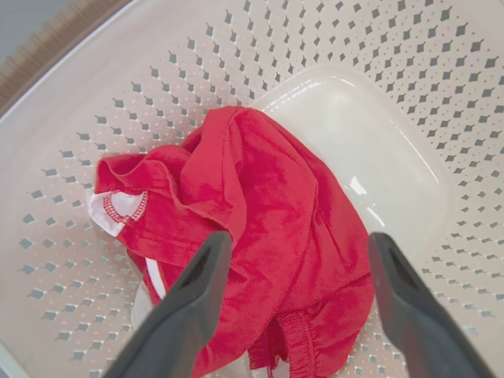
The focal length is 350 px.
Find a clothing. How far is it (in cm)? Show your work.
Position in the image: (242, 182)
Edge pixels: (182, 146), (325, 377)
Apparent span = √((325 - 182)² + (377 - 146)²) = 272 px
True span ≈ 17.3 cm
Distance from the camera = focal length · true span / apparent span = 350 · 17.3 / 272 = 22.3 cm
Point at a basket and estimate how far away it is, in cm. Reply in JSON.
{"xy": [496, 152], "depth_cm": 21.0}
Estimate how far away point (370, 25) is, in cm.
22.3
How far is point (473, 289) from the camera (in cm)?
19.0
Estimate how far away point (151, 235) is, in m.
0.214
